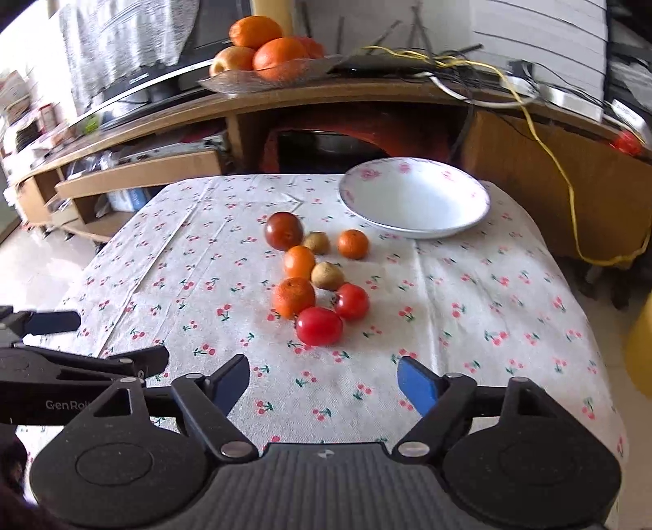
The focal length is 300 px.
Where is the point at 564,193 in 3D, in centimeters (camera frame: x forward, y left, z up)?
(38.5, -40.8, 16.1)

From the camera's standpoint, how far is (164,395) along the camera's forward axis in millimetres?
78

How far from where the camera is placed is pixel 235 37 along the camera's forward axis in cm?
36.3

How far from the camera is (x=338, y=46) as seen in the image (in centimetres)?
55.8

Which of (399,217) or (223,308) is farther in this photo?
(399,217)

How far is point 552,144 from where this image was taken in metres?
0.342

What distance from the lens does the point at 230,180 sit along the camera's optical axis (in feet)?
1.478

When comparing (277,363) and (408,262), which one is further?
(408,262)

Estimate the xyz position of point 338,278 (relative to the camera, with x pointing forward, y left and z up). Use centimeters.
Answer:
(26.4, -0.9, 0.7)

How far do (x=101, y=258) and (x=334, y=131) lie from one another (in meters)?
0.426

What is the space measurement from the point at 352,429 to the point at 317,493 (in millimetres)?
148

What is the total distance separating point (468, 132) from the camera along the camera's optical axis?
17.36 inches

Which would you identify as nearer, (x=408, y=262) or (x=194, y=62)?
(x=408, y=262)

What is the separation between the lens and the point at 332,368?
0.708 feet

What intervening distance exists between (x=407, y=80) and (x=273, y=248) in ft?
1.126

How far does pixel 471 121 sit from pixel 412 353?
0.417 metres

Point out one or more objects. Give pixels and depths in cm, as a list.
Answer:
- cherry-print white tablecloth [469,294]: 25.1 cm

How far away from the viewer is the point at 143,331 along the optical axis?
24.5cm
